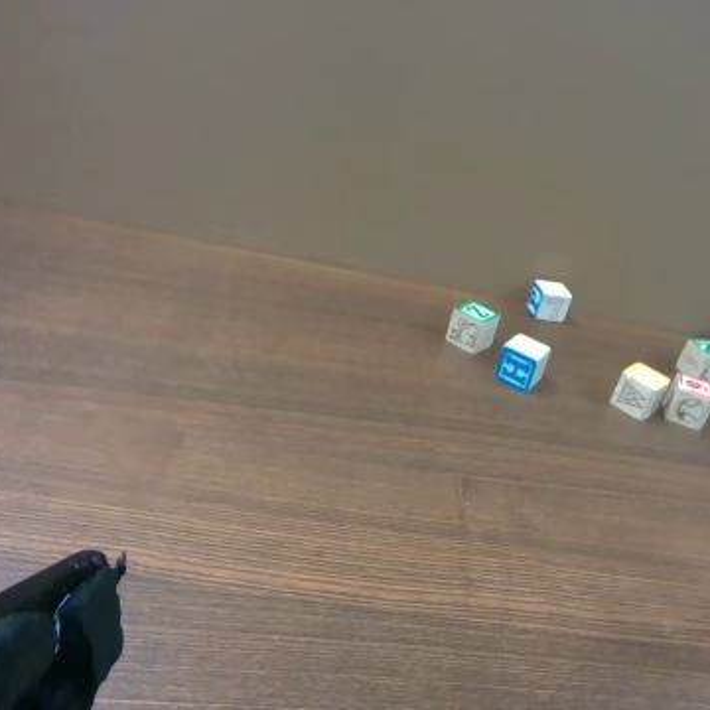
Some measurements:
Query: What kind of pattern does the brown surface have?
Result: Streaky wood grain
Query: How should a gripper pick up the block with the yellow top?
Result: Grip it gently by two opposite sides, taking care not to knock the blocks beside it.
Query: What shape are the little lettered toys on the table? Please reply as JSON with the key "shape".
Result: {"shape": "cube"}
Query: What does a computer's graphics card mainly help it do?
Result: Render images and video
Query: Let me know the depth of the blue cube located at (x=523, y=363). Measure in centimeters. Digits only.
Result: 49.0
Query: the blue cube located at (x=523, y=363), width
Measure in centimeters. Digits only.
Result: 3.7
